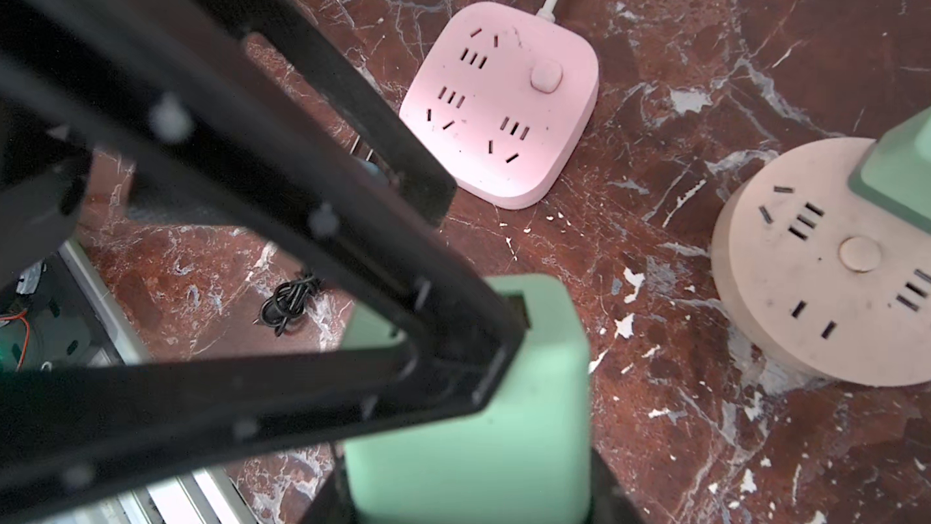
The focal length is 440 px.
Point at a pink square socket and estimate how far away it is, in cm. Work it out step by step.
Location: (500, 103)
Opposite edges: (424, 58), (577, 143)
Size in pixels = √((577 - 424)² + (143 - 58)²) = 175 px
True size ≈ 10.2 cm
Depth = focal length · true size / size in pixels = 440 · 10.2 / 175 = 25.6 cm
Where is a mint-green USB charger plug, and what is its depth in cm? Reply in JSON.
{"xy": [480, 482], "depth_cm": 7.0}
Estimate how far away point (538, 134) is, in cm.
23.5
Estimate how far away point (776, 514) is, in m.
0.20
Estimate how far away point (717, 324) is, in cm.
22.2
